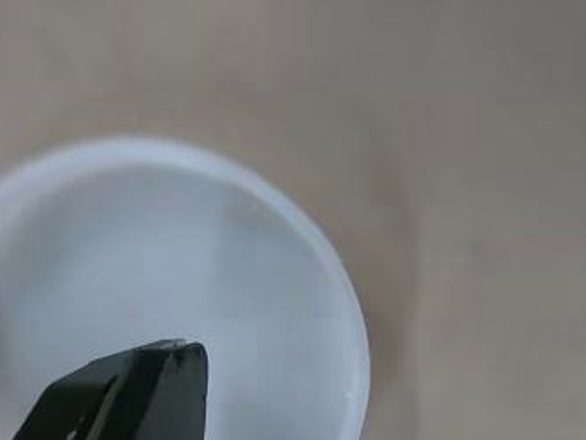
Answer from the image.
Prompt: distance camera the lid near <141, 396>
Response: Roughly 0.075 metres.

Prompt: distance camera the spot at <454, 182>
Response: Roughly 0.108 metres.

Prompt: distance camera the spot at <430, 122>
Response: Roughly 0.108 metres.

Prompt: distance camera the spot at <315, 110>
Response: Roughly 0.109 metres.

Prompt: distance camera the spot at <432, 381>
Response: Roughly 0.109 metres.

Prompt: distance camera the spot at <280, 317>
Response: Roughly 0.109 metres.

